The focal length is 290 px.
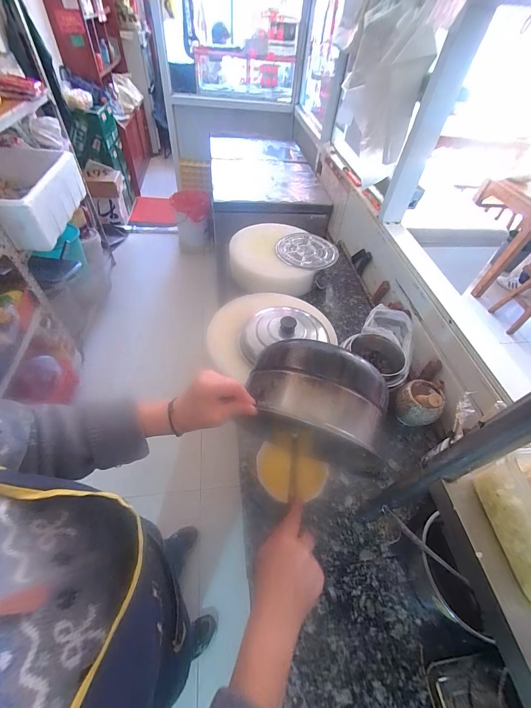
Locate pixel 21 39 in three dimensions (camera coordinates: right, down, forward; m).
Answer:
(-1.235, -1.593, 1.474)

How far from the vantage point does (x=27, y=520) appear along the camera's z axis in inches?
8.76

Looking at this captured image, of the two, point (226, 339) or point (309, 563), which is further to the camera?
point (226, 339)

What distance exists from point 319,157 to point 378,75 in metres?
0.768

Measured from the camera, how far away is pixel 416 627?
0.539 meters

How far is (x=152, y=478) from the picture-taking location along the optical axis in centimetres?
138.6

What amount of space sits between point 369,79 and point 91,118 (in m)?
2.080

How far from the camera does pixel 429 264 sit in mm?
1086

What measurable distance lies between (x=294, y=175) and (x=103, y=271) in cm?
136.3

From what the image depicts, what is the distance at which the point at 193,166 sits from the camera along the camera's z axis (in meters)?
2.303

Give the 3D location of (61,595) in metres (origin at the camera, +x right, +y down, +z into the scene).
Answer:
(-0.143, 0.169, 0.204)

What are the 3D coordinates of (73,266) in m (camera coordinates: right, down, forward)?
(-1.028, -0.470, 1.562)

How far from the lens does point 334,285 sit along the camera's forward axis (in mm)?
1189

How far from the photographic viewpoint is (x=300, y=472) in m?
0.601

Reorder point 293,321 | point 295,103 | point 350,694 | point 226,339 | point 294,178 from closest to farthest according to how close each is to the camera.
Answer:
point 350,694
point 293,321
point 226,339
point 294,178
point 295,103

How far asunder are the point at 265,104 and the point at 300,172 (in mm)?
1006

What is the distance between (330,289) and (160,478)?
116.3cm

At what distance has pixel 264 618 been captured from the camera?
1.088 feet

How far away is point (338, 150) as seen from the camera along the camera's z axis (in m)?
1.607

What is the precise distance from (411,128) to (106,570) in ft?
4.134

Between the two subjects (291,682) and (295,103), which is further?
(295,103)

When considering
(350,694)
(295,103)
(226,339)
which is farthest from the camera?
(295,103)

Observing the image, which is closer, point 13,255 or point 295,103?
point 13,255
